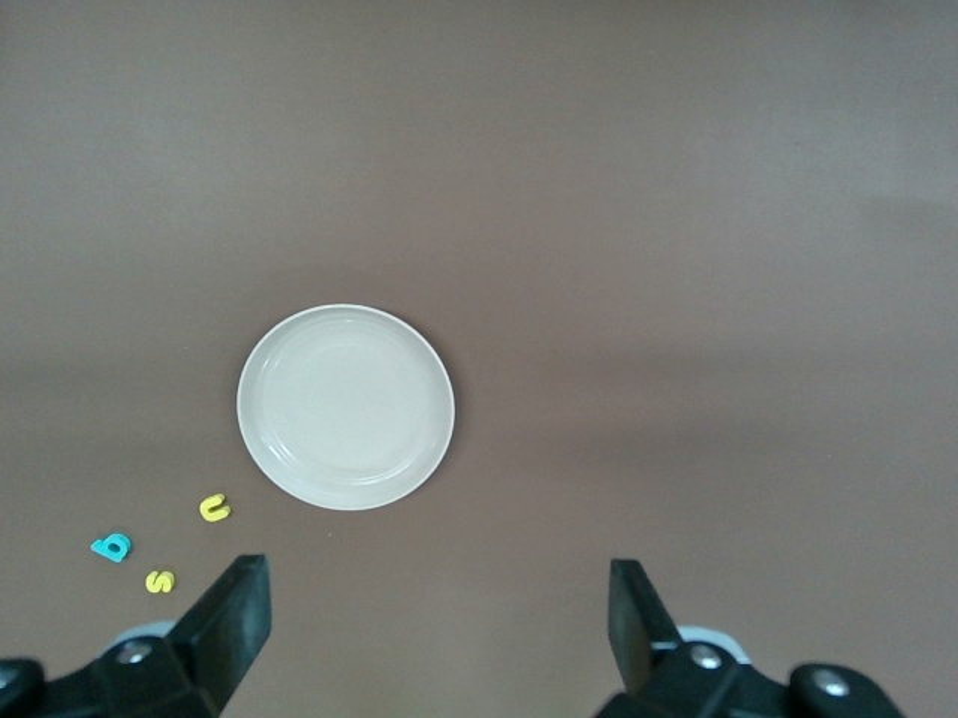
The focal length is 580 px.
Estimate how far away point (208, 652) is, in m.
0.116
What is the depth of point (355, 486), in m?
0.564
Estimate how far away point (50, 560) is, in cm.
57.5
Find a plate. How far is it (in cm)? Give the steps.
Position in the image: (345, 397)
Endpoints: (237, 406), (454, 406)
Size in the image = 454 − 237 = 217 px
True size ≈ 19.8 cm
Depth = focal length × true size / size in the image = 580 × 19.8 / 217 = 52.9 cm
